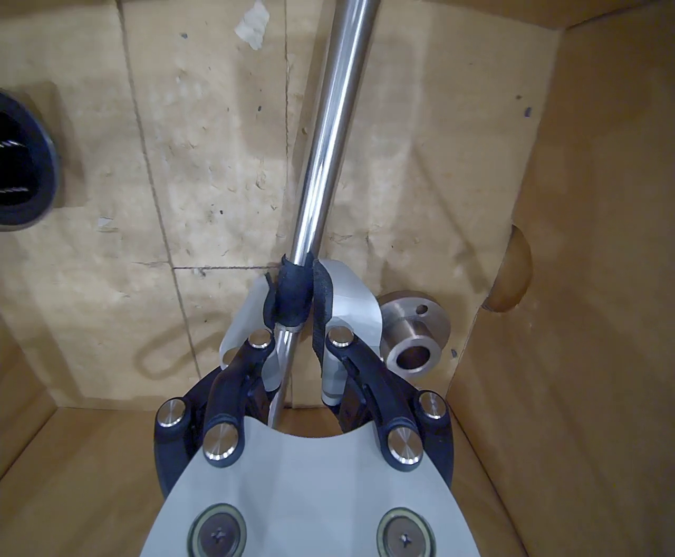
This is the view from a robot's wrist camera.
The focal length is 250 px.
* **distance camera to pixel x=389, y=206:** 43.9 cm
